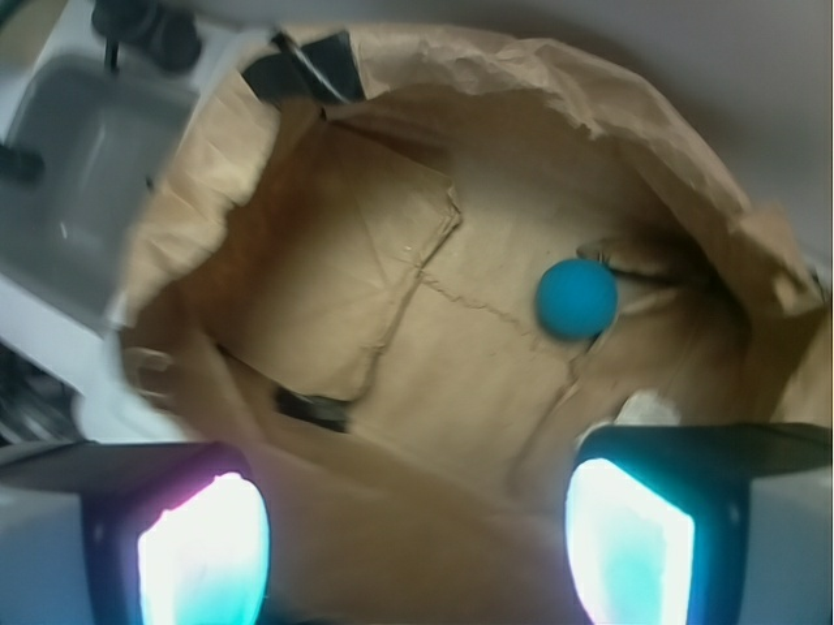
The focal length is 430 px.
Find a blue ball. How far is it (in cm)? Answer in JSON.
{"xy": [577, 289], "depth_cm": 20.4}
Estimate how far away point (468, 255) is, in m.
0.245
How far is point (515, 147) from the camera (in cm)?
22.3
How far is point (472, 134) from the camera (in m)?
0.226
